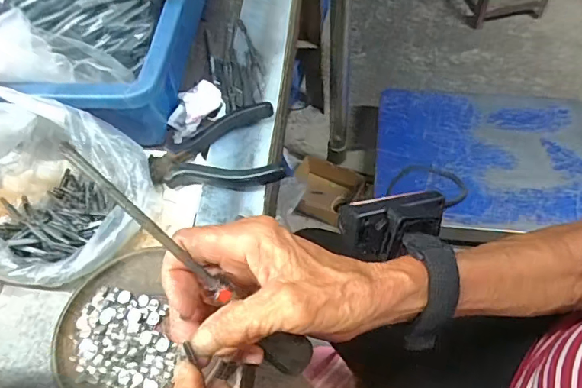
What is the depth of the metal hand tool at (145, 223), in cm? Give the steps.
Edges: (63, 142), (231, 299)
Real size across the line of sight: about 10.7 cm
Size in pixels = sqrt((231 - 63)^2 + (299 - 142)^2) = 230 px
Focal length: about 460 px
Distance = focal length * real size / size in pixels = 460 * 10.7 / 230 = 21.4 cm
